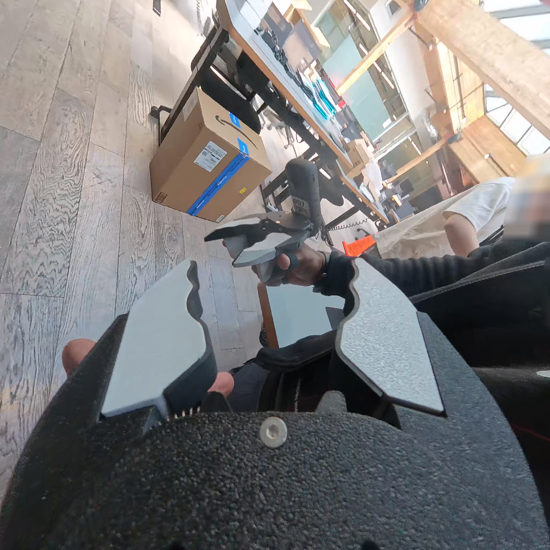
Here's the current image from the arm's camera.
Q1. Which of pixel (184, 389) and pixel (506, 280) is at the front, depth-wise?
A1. pixel (184, 389)

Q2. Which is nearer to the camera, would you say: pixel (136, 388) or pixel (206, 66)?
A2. pixel (136, 388)

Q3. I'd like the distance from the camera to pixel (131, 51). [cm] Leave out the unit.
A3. 187.1

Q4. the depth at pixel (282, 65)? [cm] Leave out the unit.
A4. 150.1

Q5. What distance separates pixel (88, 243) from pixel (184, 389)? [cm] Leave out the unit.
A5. 124.3

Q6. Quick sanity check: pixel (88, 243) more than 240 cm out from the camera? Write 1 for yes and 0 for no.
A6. 0

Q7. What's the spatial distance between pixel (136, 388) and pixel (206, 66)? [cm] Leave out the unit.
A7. 185.1

